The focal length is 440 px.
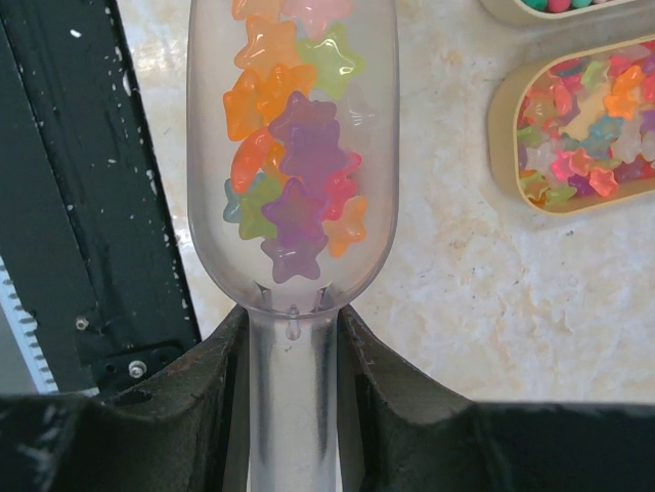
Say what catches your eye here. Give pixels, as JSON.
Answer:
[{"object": "clear scoop", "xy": [294, 62]}]

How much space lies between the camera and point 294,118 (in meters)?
0.114

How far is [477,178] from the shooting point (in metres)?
0.335

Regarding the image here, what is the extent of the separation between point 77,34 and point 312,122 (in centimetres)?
23.1

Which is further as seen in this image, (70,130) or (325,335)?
(70,130)

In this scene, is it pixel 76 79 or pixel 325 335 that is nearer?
pixel 325 335

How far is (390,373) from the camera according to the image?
0.287 feet

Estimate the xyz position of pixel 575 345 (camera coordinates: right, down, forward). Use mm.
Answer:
(221, 89, 401)

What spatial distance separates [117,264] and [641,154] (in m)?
0.383

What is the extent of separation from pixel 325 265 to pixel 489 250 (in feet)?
0.882

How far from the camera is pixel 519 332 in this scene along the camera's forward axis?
1.270 ft

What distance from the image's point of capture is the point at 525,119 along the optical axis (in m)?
0.302

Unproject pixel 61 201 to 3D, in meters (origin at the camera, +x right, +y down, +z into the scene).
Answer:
(-0.179, -0.030, 0.289)

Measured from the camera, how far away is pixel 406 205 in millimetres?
333

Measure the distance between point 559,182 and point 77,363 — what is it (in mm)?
378

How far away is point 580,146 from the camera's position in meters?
0.319

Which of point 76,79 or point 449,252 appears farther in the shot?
point 449,252

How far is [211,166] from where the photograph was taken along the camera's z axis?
0.375ft
